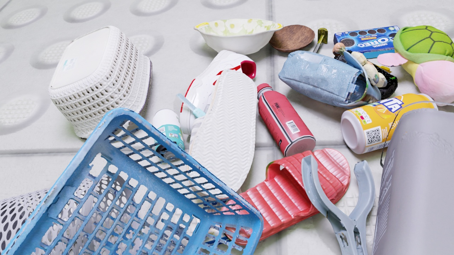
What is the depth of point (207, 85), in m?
0.629
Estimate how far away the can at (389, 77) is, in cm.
67.3
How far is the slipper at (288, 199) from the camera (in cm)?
50.6
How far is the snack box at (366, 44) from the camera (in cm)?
75.8
